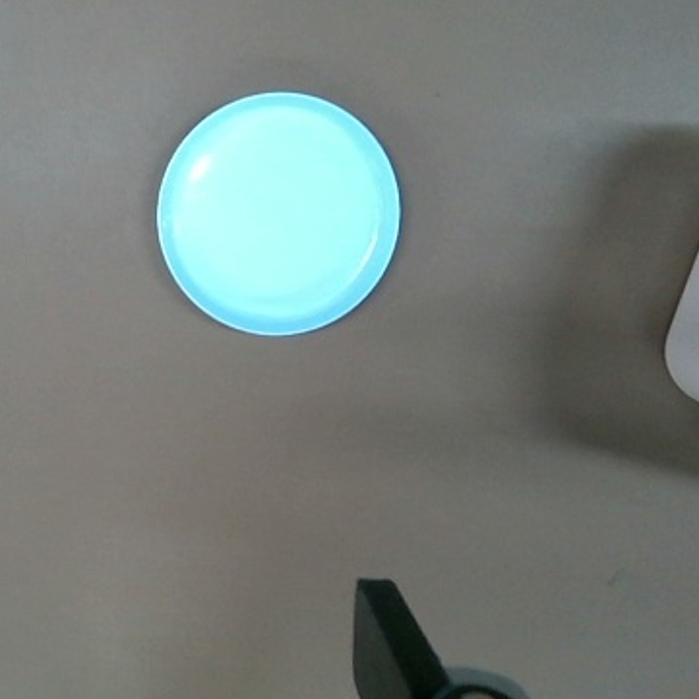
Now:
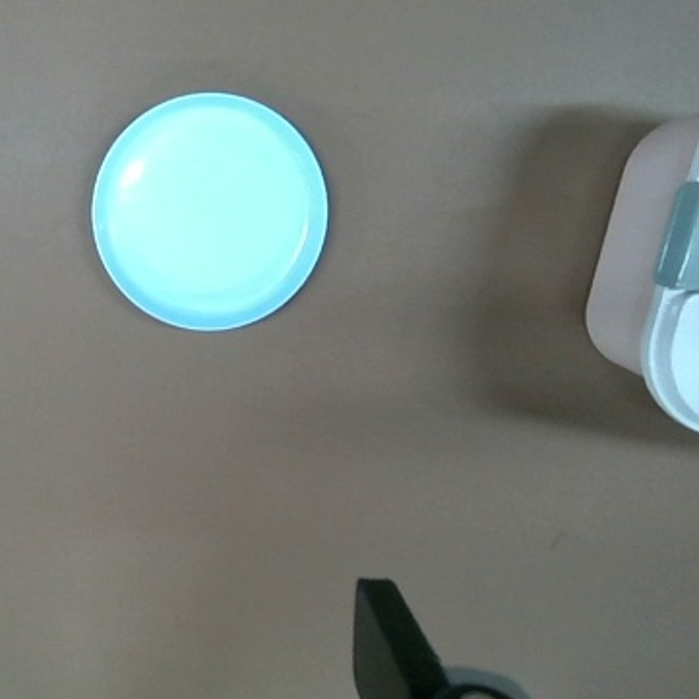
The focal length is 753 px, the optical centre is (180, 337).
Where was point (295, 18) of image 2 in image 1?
[379, 19]
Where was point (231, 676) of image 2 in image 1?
[264, 685]
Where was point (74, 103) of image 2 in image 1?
[147, 95]
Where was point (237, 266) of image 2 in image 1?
[301, 271]
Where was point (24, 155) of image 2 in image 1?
[92, 146]
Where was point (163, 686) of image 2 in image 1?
[195, 688]
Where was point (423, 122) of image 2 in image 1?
[506, 134]
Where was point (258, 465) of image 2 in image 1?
[308, 475]
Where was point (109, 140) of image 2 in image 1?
[180, 135]
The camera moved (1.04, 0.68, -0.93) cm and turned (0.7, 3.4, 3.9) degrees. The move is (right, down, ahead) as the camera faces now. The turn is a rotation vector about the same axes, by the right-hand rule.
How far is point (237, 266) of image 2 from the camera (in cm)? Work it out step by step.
Match in image 1: (301, 271)
Lens distortion: small
Corrected for the turn = (301, 271) rotated by (-0.7, -3.4, -3.9) degrees = (251, 274)
Shift in x = 251 - 237 = 14 px
Pixels from centre = 251 - 180 = 71 px
Depth = (focal length · move right - pixels from centre · move ahead) / shift = (753 · 1.04 - 71 · (-0.93)) / 14 = (783.12 - (-66.03)) / 14 = 849.15 / 14 = 60.7 cm
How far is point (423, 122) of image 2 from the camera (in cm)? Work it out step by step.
Match in image 1: (506, 134)
Lens distortion: small
Corrected for the turn = (506, 134) rotated by (-0.7, -3.4, -3.9) degrees = (440, 129)
Shift in x = 440 - 423 = 17 px
Pixels from centre = 440 - 180 = 260 px
Depth = (focal length · move right - pixels from centre · move ahead) / shift = (753 · 1.04 - 260 · (-0.93)) / 17 = (783.12 - (-241.8)) / 17 = 1024.92 / 17 = 60.3 cm
